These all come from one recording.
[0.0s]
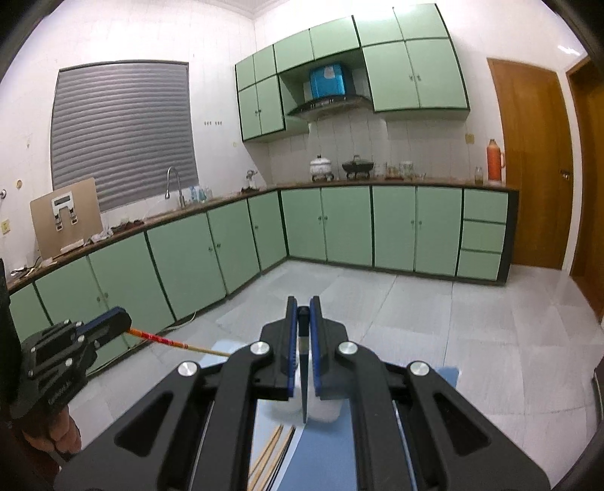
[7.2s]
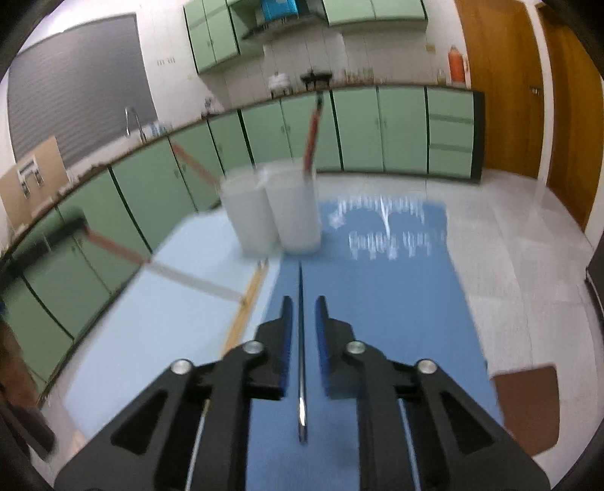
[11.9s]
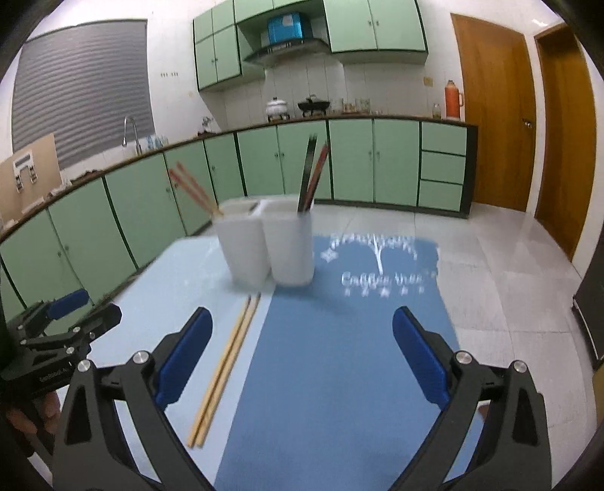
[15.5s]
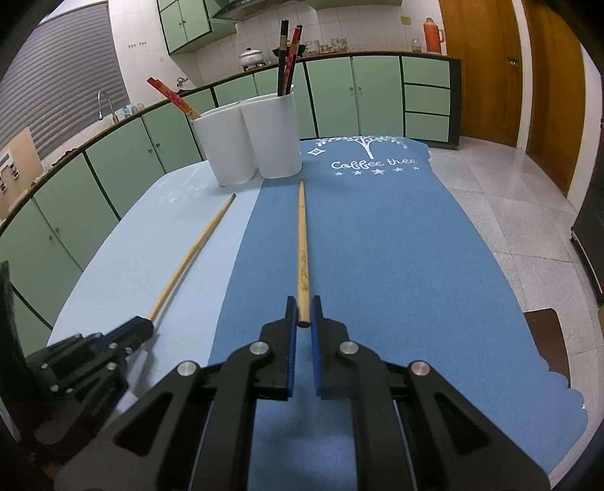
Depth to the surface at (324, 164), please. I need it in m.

The surface at (324, 164) sits about 0.3m away.

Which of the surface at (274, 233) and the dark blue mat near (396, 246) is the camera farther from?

The surface at (274, 233) is further away.

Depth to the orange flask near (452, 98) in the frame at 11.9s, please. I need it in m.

The orange flask near (452, 98) in the frame at 11.9s sits about 1.3m away.

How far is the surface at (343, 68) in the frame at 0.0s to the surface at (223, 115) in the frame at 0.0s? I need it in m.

They're about 1.4m apart.

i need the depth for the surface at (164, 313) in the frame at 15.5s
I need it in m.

0.2m or so.

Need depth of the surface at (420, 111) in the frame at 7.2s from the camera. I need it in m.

Approximately 1.3m.

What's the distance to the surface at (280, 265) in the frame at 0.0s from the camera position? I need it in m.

Depth: 2.4m.

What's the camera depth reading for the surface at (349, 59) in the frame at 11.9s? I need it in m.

About 1.6m from the camera.

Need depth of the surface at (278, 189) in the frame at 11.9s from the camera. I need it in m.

Its depth is about 2.2m.

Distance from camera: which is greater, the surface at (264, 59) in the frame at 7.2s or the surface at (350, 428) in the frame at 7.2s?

That's the surface at (264, 59) in the frame at 7.2s.

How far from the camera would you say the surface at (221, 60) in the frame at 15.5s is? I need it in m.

It's about 1.9m away.

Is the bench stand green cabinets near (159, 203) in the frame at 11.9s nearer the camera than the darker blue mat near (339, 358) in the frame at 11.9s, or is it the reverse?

I'd say the darker blue mat.

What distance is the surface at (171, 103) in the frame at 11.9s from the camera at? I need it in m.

About 1.8m from the camera.

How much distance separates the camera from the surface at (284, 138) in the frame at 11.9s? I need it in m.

Estimated at 1.9m.

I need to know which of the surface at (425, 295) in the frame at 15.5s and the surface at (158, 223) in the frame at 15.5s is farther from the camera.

I think the surface at (158, 223) in the frame at 15.5s.

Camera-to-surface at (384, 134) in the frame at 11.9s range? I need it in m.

Approximately 1.5m.

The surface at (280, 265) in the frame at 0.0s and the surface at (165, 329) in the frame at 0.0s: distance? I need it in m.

approx 1.3m

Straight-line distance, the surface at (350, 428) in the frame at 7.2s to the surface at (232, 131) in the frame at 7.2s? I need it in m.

Somewhere around 2.3m.

